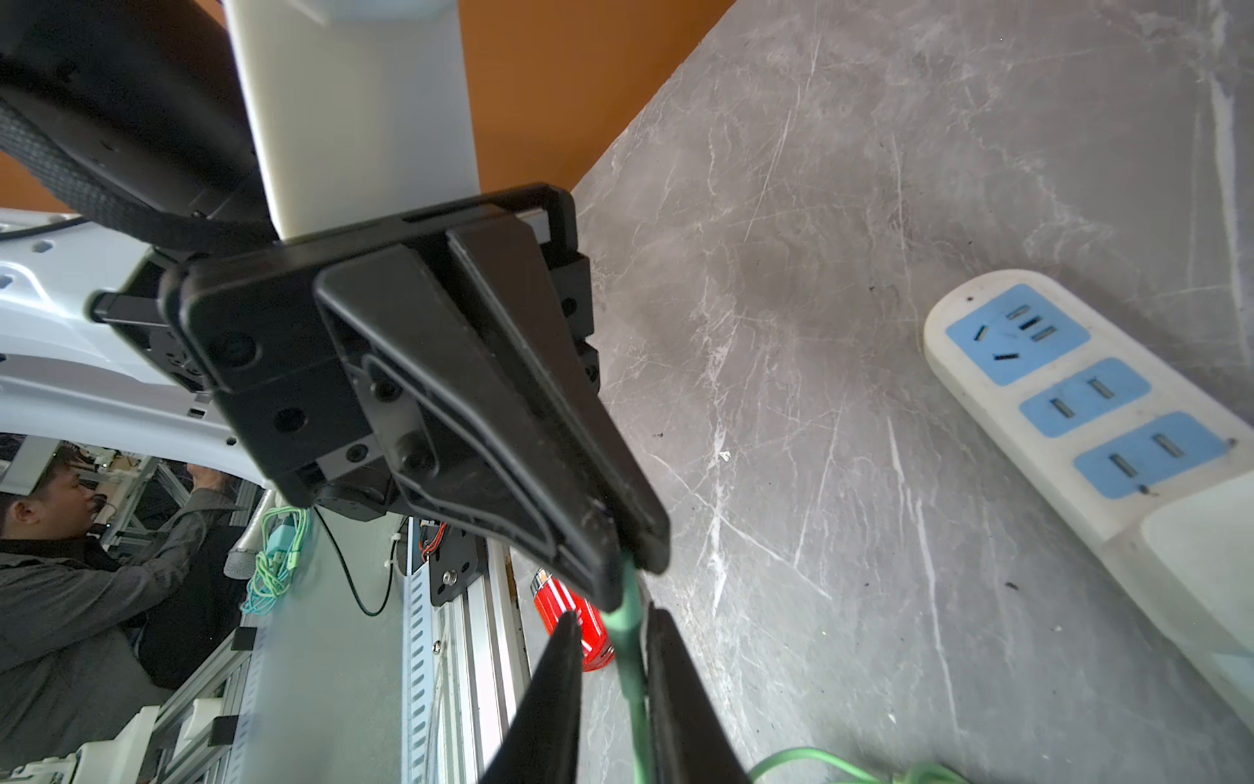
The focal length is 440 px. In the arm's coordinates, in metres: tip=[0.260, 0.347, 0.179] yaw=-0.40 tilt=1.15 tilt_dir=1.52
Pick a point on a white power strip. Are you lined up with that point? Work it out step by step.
White power strip: at (1125, 445)
Going straight down, the gripper lands at: (829, 660)
Gap right in the picture ≈ 0.121 m
Gap up in the picture ≈ 0.056 m
Picture right, in the arm's axes = (cos(yaw), sin(yaw)) = (cos(-0.40), sin(-0.40)) = (0.921, -0.389)
Picture up, in the arm's axes = (-sin(yaw), cos(yaw)) = (0.389, 0.921)
Move = gap right × picture right + gap up × picture up = 0.121 × (0.921, -0.389) + 0.056 × (0.389, 0.921) = (0.133, 0.005) m
New position = tip + move = (0.260, 0.347) + (0.133, 0.005) = (0.393, 0.352) m
Distance to move = √(0.133² + 0.005²) = 0.133 m
Lined up (within 0.02 m)? 0.133 ≥ 0.02, so no
